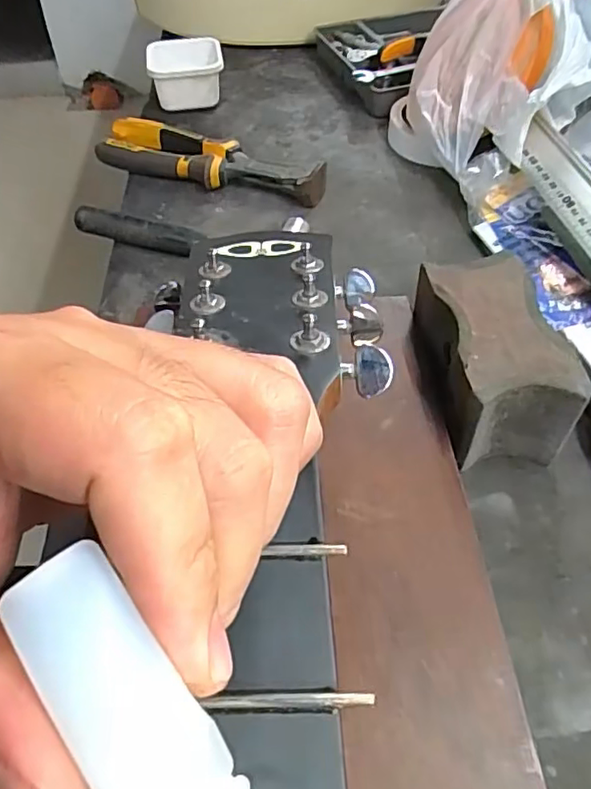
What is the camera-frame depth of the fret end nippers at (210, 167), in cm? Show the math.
Opposite edges: (96, 145), (324, 194)
Real size across the line of sight ~ 20.2 cm
Size in the image = sqrt((324 - 96)**2 + (194 - 145)**2) = 233 px
Focal length ~ 600 px
Distance = focal length * real size / size in the image = 600 * 20.2 / 233 = 52.0 cm
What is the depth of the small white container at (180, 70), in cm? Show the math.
Opposite edges: (145, 67), (223, 67)
Real size across the line of sight ~ 7.9 cm
Size in the image = 223 - 145 = 78 px
Distance = focal length * real size / size in the image = 600 * 7.9 / 78 = 60.8 cm
